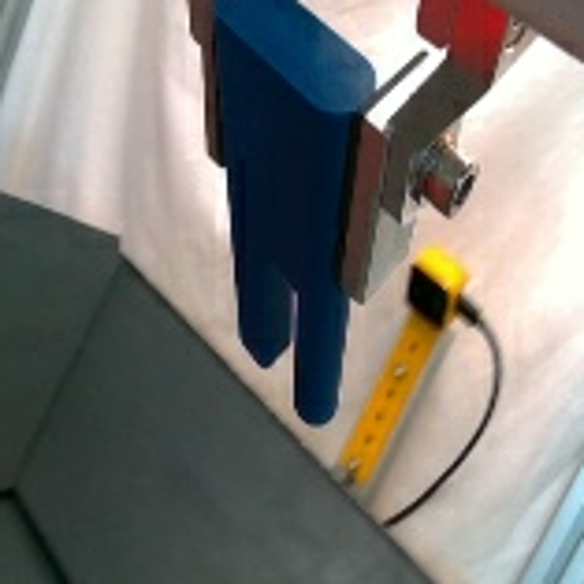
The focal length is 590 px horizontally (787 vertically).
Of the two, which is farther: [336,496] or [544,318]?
[544,318]

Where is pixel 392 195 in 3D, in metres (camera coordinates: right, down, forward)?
(0.019, -0.014, 0.112)

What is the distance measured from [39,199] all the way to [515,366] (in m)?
0.69

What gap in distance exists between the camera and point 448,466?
560 mm

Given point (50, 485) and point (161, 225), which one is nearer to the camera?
point (50, 485)

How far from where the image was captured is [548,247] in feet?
1.81

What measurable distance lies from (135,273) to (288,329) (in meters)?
0.49

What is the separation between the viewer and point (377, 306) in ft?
1.98

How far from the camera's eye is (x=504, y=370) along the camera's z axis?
1.808 ft

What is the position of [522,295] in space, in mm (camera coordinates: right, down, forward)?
(215, 3, 554)

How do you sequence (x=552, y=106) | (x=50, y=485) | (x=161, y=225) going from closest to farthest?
(x=50, y=485), (x=552, y=106), (x=161, y=225)

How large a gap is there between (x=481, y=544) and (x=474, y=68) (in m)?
0.50

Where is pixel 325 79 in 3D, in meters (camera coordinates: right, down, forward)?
(0.006, -0.031, 0.114)

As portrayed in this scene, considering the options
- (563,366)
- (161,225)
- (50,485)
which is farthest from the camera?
(161,225)

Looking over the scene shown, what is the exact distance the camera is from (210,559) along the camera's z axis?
462 mm

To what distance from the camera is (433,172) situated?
0.360 ft

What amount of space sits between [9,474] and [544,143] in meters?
0.54

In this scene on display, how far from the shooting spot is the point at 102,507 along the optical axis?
48.5 centimetres

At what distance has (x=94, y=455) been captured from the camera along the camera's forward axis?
0.51 m

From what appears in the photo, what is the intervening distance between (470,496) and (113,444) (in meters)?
0.33

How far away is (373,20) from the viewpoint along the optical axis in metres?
0.69

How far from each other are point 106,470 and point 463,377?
0.34 m
